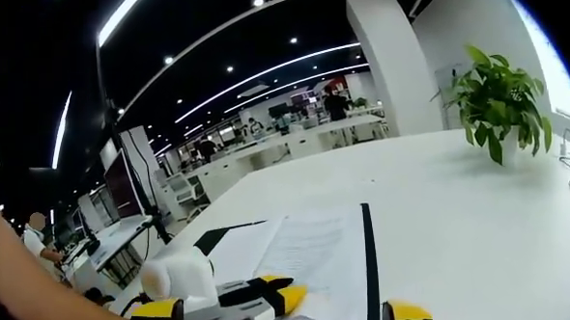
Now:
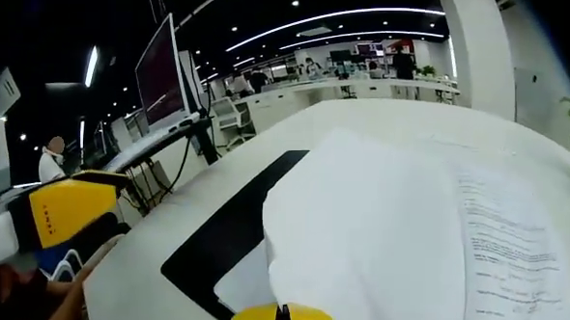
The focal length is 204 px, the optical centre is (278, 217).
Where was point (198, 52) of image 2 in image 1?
[150, 127]
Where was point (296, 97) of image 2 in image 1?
[239, 165]
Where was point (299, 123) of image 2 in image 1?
[221, 204]
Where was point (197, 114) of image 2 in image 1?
[150, 216]
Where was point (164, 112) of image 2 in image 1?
[128, 212]
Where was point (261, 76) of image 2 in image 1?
[209, 145]
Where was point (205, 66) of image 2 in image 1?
[158, 138]
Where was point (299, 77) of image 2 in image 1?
[244, 139]
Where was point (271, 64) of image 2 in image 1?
[219, 128]
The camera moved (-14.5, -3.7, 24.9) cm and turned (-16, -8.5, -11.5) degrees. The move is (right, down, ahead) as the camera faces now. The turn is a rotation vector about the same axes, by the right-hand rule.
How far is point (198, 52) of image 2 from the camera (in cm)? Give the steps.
In image 1: (150, 127)
Lens distortion: too large to triangulate
Depth ≈ 371.4 cm
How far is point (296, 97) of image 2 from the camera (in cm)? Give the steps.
In image 1: (239, 165)
Lens distortion: too large to triangulate
Depth ≈ 220.8 cm
